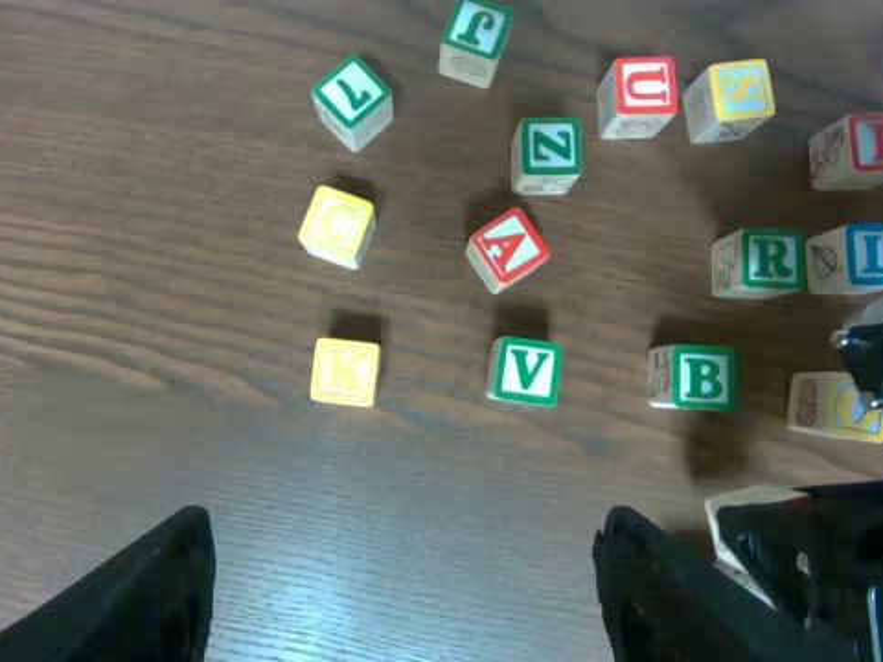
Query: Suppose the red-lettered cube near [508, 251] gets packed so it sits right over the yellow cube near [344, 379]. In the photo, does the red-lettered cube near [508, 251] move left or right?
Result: left
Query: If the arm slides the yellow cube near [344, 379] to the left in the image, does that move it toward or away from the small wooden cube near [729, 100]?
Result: away from
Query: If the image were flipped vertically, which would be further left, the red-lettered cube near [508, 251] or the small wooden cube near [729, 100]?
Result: the red-lettered cube
